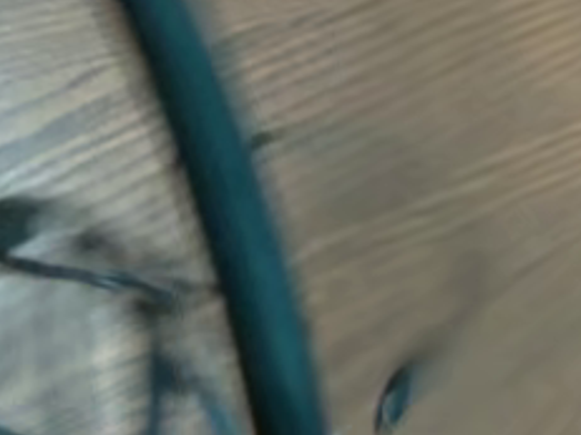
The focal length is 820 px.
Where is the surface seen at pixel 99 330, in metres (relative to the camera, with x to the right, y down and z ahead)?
(-0.086, 0.051, 0.374)

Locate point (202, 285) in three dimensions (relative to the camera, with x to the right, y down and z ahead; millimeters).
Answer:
(-42, 33, 403)

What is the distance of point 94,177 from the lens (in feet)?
1.274

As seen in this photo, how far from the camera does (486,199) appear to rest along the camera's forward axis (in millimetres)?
516

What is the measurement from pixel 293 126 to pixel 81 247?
5.38 inches

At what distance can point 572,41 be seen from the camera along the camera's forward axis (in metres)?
0.595

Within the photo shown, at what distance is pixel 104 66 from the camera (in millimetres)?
403

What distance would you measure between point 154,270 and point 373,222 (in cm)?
13.5

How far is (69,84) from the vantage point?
39.2 centimetres

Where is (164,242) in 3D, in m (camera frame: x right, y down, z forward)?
(-0.060, 0.012, 0.399)

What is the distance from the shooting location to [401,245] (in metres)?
0.472

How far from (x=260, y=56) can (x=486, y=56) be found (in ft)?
0.581

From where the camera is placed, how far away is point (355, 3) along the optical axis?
1.621 feet

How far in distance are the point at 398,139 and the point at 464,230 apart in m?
0.070

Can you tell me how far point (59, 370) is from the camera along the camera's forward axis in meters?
0.362

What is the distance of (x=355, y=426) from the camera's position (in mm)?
431
